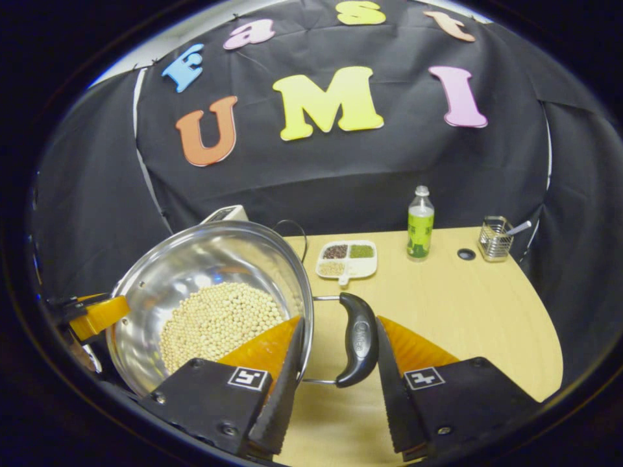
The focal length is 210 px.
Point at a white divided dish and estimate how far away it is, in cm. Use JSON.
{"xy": [347, 268], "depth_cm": 53.1}
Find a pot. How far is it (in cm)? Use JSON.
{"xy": [220, 251], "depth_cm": 24.3}
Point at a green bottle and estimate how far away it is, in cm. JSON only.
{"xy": [422, 209], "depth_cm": 44.7}
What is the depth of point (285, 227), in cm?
82.5
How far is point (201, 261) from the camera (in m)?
0.244
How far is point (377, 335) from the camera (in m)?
0.117
